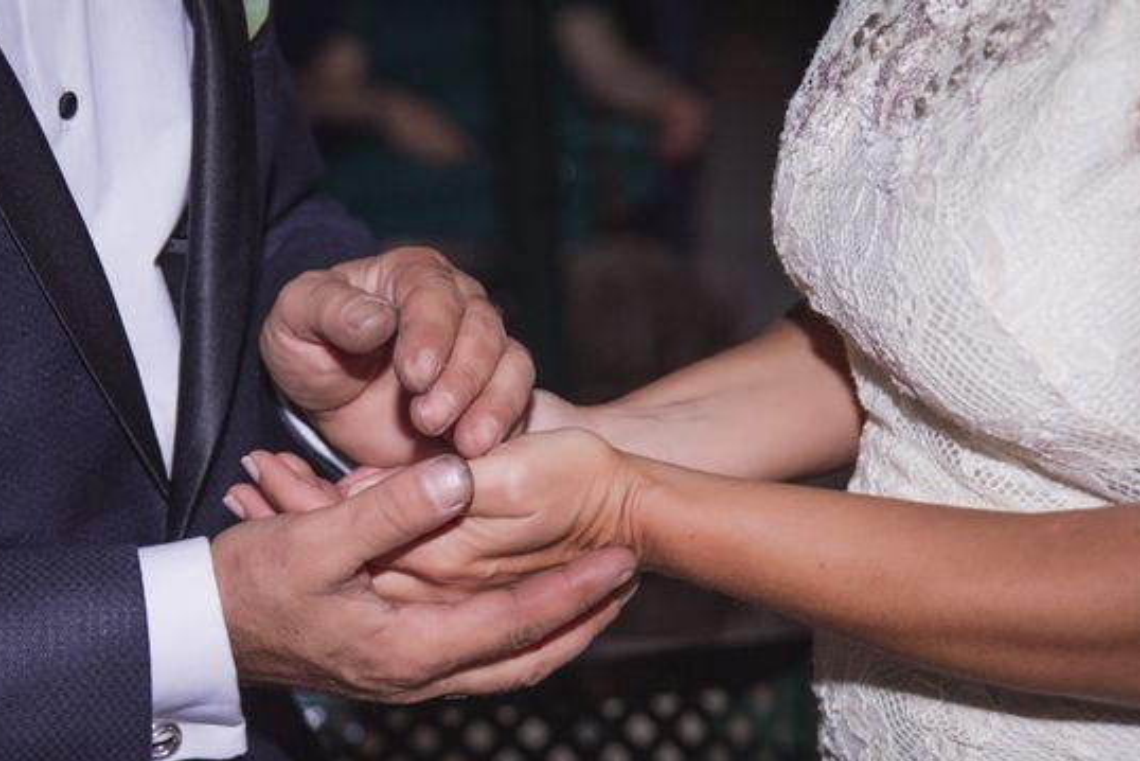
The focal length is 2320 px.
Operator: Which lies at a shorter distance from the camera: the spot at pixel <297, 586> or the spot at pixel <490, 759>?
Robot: The spot at pixel <297, 586>.
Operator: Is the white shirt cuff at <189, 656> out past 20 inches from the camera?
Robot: Yep.
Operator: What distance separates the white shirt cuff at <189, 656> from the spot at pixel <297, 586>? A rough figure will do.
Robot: 2 inches.
